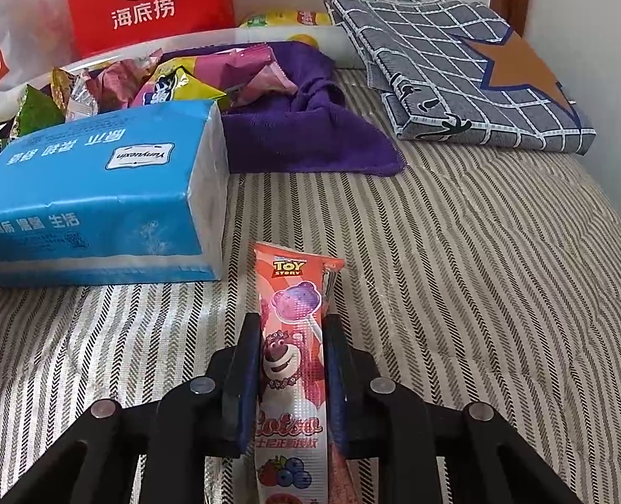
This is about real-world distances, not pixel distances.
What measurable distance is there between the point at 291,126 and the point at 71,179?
0.122m

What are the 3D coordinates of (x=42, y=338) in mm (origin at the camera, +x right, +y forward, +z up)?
(-129, 115, -44)

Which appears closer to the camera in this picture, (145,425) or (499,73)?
(145,425)

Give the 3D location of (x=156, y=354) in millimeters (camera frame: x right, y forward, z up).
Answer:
(-63, 119, -43)

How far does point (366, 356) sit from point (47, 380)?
0.136m

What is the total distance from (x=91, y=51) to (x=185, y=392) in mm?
491

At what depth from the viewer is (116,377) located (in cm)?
10.9

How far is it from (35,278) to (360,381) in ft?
0.545

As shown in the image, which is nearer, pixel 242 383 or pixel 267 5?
pixel 242 383

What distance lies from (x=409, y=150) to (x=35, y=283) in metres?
0.260

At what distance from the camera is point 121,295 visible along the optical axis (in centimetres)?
13.7

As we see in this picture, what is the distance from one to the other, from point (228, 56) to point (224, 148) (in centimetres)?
8.6

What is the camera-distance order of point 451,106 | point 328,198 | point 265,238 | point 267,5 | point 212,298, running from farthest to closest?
point 267,5 > point 451,106 > point 328,198 > point 265,238 > point 212,298

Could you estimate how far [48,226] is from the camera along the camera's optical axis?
10.1cm

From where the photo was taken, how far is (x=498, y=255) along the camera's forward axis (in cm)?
16.3

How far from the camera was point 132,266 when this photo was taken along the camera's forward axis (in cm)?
12.6

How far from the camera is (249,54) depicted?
0.666ft

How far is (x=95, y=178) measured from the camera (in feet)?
0.339

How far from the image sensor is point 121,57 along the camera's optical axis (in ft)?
0.955

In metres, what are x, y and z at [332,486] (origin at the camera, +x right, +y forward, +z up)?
(0.008, 0.079, -0.070)

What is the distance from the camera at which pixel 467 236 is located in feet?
0.560

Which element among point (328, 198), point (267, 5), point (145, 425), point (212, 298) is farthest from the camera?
point (267, 5)

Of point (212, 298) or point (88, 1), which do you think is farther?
point (88, 1)
